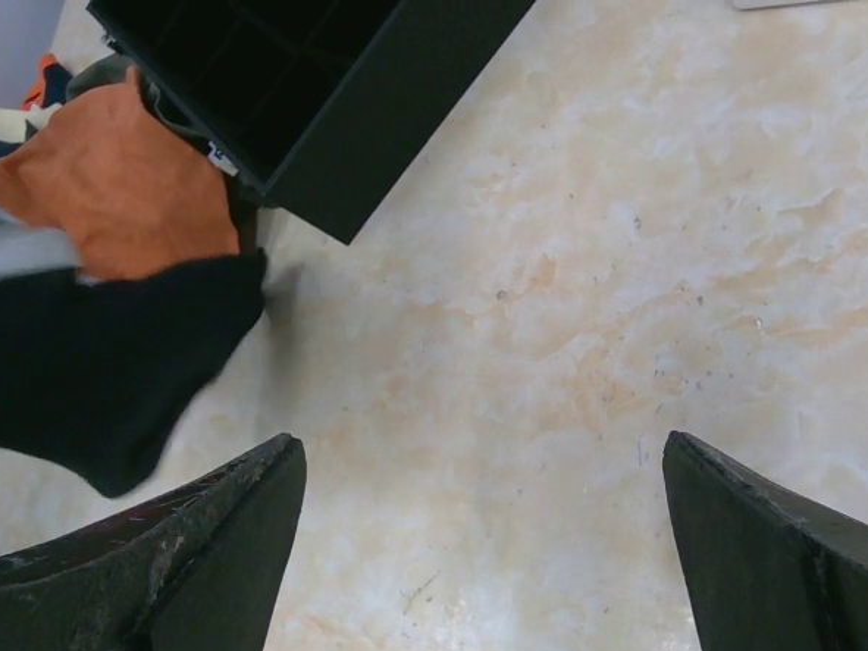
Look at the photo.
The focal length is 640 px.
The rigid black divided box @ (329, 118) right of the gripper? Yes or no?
no
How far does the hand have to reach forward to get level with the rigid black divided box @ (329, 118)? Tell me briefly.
The rigid black divided box @ (329, 118) is 25.9 cm ahead.
